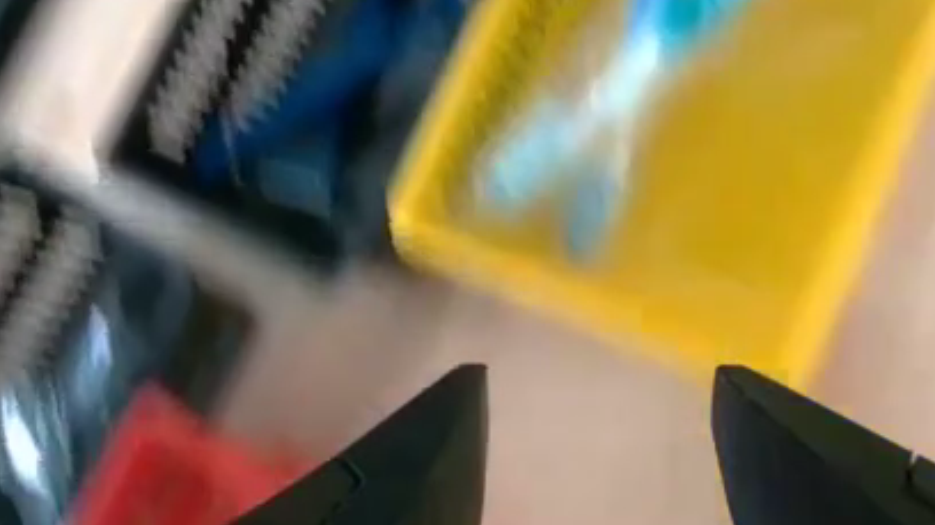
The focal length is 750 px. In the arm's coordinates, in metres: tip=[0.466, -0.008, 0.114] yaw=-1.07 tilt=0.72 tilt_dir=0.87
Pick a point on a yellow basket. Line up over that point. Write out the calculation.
Yellow basket: pixel (718, 280)
Where the gripper would land: (696, 459)
Error right in the image ≈ 0.010 m
Error up in the image ≈ 0.052 m
Image right, in the arm's axes = (cos(yaw), sin(yaw)) = (cos(-1.07), sin(-1.07)) = (0.480, -0.877)
Image up, in the arm's axes = (-sin(yaw), cos(yaw)) = (0.877, 0.480)
Move = error right × image right + error up × image up = 0.010 × (0.480, -0.877) + 0.052 × (0.877, 0.480) = (0.050, 0.016) m
Goal = tip + move = (0.466, -0.008) + (0.050, 0.016) = (0.516, 0.008) m
Distance to move = √(0.050² + 0.016²) = 0.052 m
Lined up before the move (within 0.02 m)? 0.052 ≥ 0.02, so no
